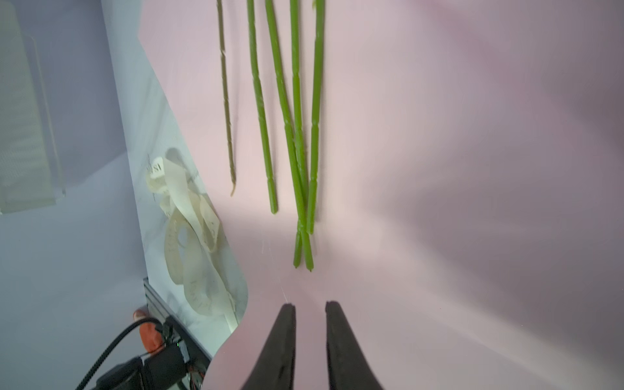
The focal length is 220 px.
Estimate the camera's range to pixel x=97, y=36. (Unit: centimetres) 53.0 centimetres
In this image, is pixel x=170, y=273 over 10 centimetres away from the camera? yes
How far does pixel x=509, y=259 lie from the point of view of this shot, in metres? 0.095 metres
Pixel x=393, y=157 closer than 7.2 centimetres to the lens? no
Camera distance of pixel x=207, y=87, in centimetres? 24.4 centimetres
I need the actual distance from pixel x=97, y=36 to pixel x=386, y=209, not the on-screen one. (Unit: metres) 0.774 metres
